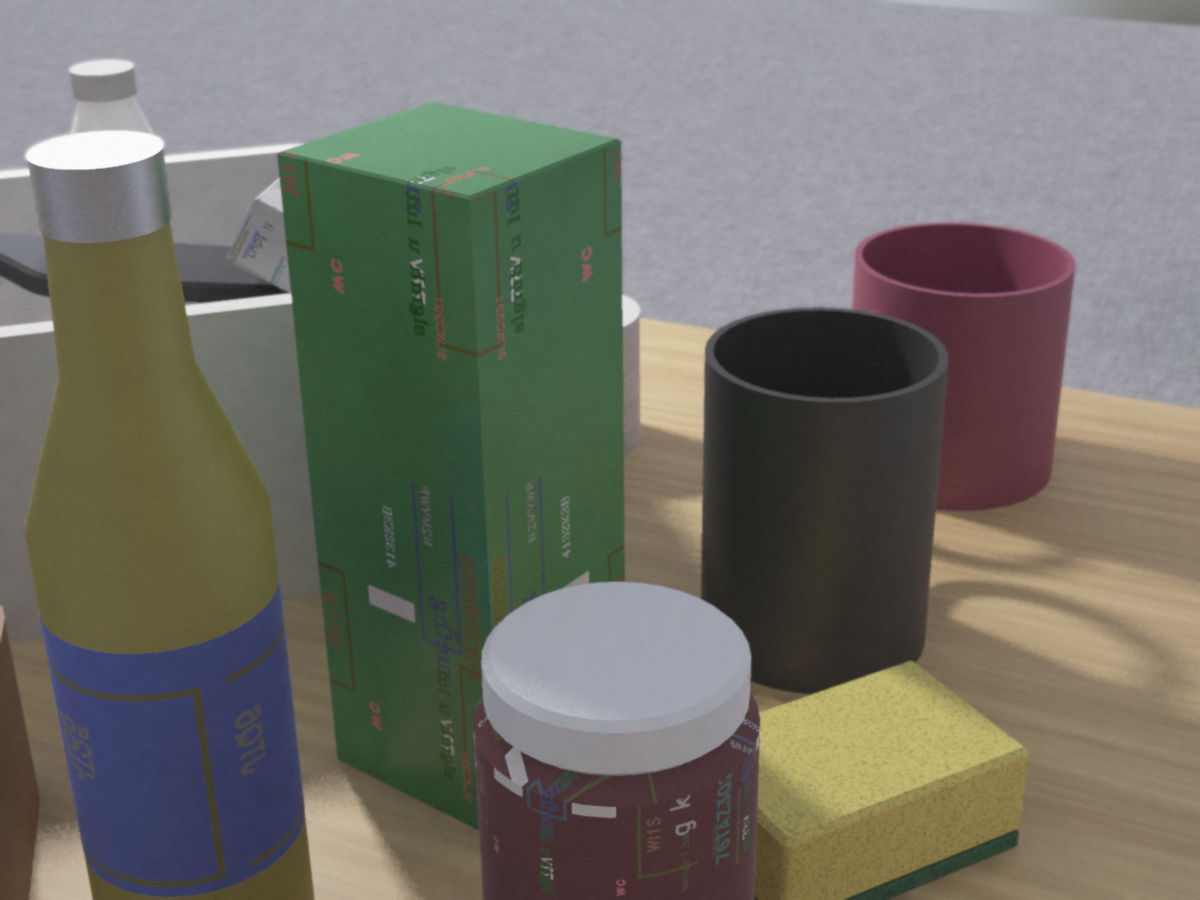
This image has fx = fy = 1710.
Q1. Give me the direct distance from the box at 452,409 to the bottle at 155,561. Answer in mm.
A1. roughly 98 millimeters

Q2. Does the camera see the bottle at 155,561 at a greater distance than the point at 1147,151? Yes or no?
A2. no

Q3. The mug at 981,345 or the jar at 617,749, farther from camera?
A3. the mug

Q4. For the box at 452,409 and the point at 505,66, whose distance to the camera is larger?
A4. the point at 505,66

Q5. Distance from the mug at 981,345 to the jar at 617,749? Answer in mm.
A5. roughly 353 millimeters

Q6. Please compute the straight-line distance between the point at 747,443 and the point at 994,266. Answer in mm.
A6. roughly 237 millimeters

